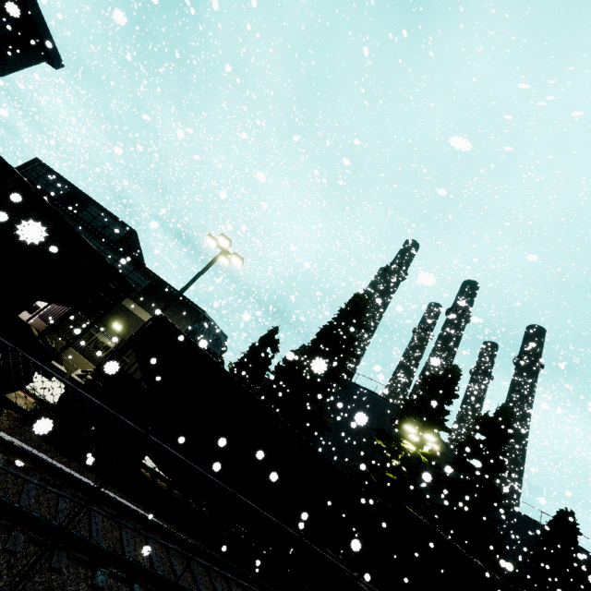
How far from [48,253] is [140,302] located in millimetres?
11440

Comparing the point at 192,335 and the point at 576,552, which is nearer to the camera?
the point at 192,335

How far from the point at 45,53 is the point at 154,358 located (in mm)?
27223

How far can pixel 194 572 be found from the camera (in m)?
6.97

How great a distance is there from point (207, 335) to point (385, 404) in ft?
56.2

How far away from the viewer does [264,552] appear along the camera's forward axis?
46.0ft

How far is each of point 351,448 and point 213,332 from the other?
15.3 m

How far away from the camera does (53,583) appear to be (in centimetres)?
410

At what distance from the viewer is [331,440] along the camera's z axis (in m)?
26.0

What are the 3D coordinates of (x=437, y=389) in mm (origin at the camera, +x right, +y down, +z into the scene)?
(10718, 7087, 22344)

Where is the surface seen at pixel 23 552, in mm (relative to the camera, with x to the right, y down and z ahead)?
(-3807, 3600, 4137)

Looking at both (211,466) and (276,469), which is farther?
(276,469)

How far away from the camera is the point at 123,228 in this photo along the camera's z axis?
2388 centimetres

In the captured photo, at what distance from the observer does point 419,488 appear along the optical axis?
24.5m

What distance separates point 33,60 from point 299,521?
3330cm

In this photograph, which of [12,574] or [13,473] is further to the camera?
[12,574]

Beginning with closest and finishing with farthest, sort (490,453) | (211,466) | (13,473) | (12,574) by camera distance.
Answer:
(13,473)
(12,574)
(211,466)
(490,453)

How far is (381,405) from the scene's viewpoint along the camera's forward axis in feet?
88.8

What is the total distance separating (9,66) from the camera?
66.8 ft

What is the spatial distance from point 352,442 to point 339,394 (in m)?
4.52

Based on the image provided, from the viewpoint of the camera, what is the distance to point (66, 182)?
24312mm

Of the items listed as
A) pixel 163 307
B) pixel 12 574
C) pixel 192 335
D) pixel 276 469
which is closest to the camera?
pixel 12 574

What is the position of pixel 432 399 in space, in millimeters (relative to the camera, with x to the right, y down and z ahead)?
(9774, 7405, 21062)
